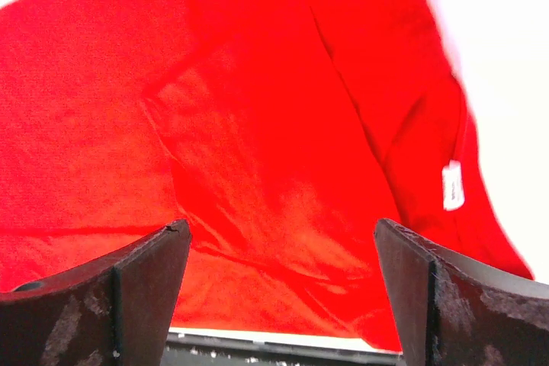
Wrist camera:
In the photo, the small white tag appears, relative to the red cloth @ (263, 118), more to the right.
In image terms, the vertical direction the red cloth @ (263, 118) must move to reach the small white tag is down.
